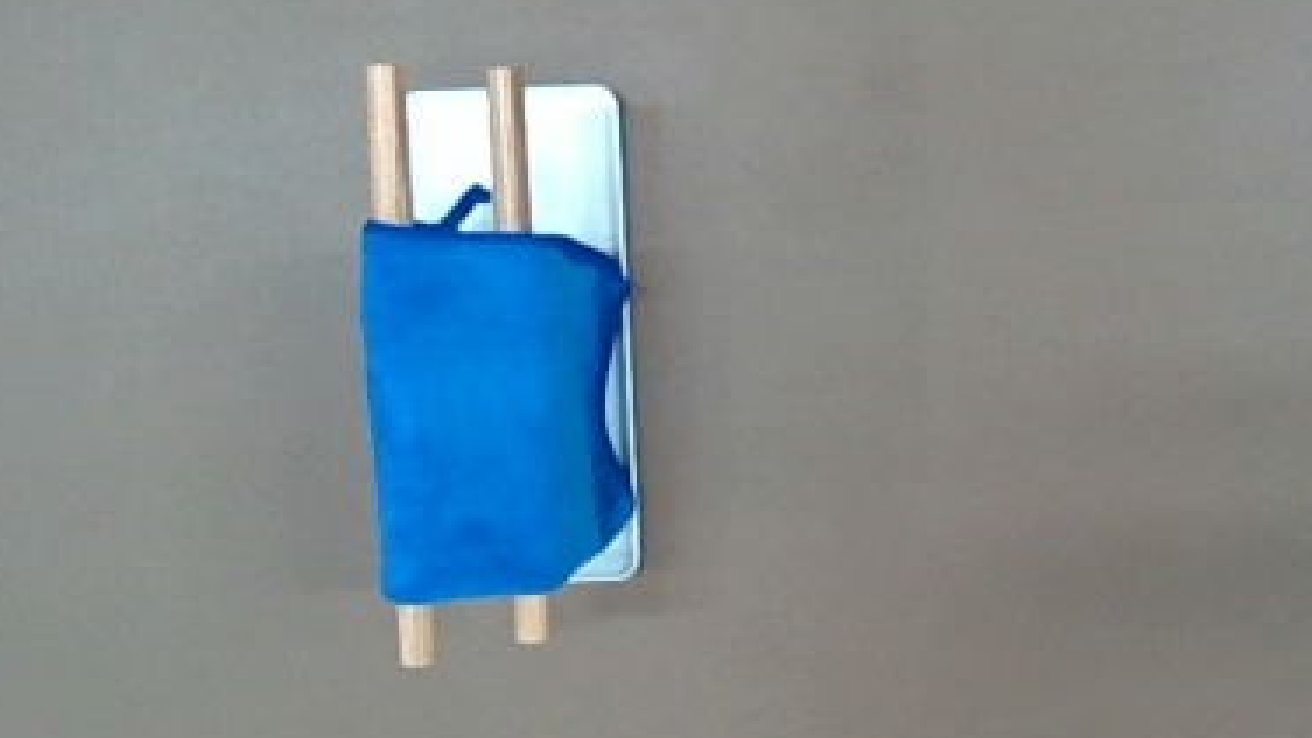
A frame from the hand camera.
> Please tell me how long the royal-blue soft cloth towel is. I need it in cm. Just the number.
14.8
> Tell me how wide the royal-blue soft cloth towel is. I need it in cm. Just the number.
10.2
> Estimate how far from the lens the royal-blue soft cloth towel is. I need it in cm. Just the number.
54.4
